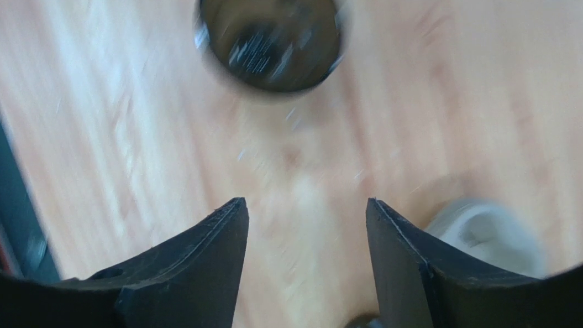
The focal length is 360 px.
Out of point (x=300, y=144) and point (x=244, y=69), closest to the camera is point (x=244, y=69).
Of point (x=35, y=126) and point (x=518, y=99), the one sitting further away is point (x=518, y=99).
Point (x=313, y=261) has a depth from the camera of 12.8 inches.
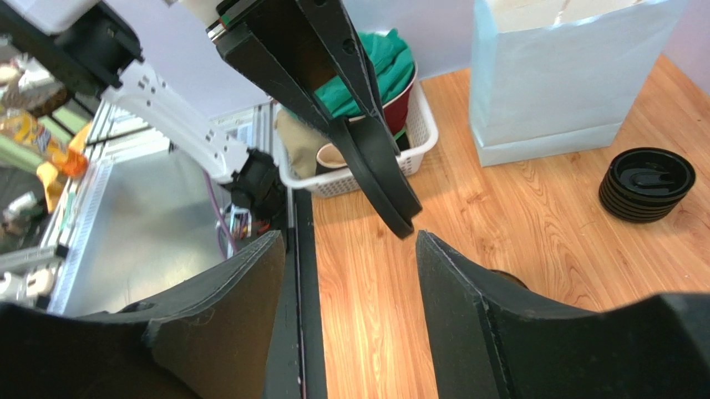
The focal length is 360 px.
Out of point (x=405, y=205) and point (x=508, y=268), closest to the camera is point (x=405, y=205).
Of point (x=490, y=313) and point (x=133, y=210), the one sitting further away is point (x=133, y=210).
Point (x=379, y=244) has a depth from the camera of 23.6 inches.
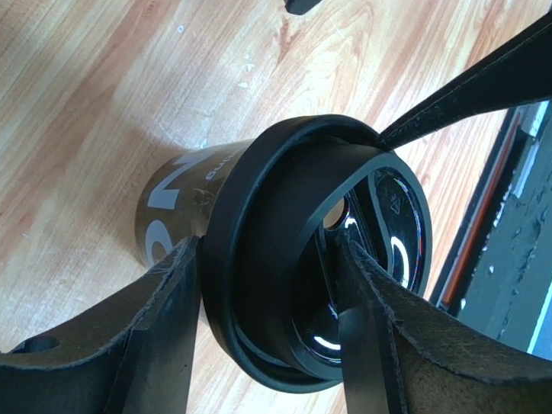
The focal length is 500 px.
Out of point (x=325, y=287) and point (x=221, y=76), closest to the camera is point (x=325, y=287).
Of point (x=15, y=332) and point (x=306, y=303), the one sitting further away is point (x=15, y=332).
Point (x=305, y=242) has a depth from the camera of 5.0 inches.
